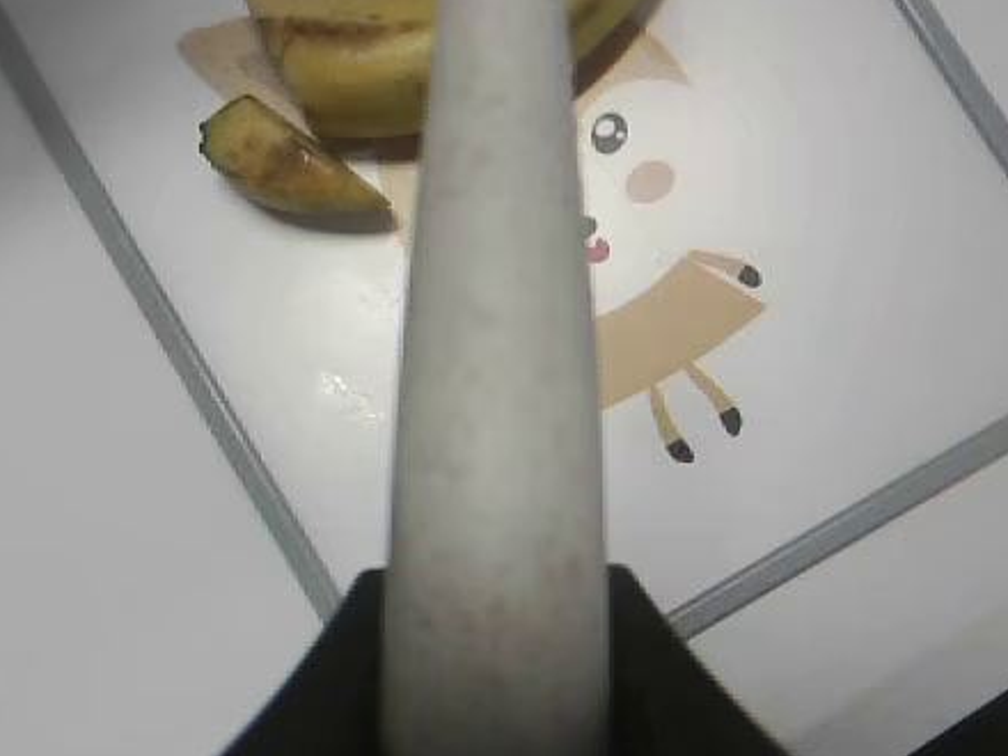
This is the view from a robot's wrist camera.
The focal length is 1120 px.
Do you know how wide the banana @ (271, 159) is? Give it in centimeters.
~2.1 cm

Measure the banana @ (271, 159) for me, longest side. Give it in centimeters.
~3.9 cm

